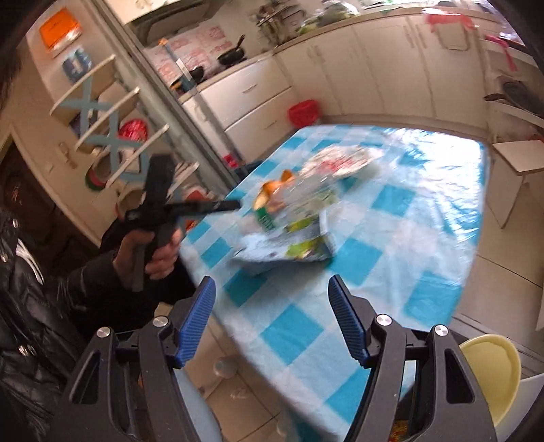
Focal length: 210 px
Along the camera's viewing axis, the spot at (308, 195) is two hundred sixty-five millimetres out.
Along the camera's viewing axis, the spot at (299, 296) is two hundred thirty-six millimetres out.
Along the camera's viewing axis, the spot at (212, 231) is four hundred twenty-seven millimetres out.
Along the camera's viewing axis, the spot at (210, 239) is four hundred twelve millimetres out.
Along the camera's viewing axis, the spot at (371, 196) is two hundred eighty-four millimetres out.
Along the camera's viewing axis, the spot at (356, 134) is four hundred sixteen millimetres out.
From the viewpoint of this photo, the spot at (369, 105) is one thousand one hundred fifty-five millimetres away.
